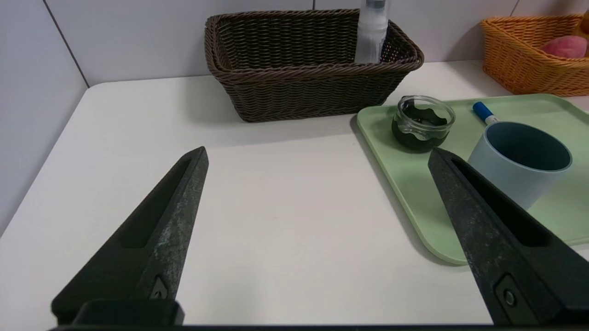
Compared to the surface at (x=171, y=231), how much farther from the lens is the surface at (x=443, y=260), in m? Number only.
0.210
What's the camera's distance to the surface at (x=499, y=185), in m? Number only.
0.264
Depth comparison between the surface at (x=471, y=28) and the surface at (x=60, y=68): which is farther?
surface at (x=471, y=28)
what depth is the surface at (x=66, y=156) at
[m] Number only.
0.388
The surface at (x=443, y=260) and the surface at (x=499, y=185): distance, in m? Number only.
0.089
Depth of the surface at (x=396, y=236) from the viewer, in m? Number only.
0.311
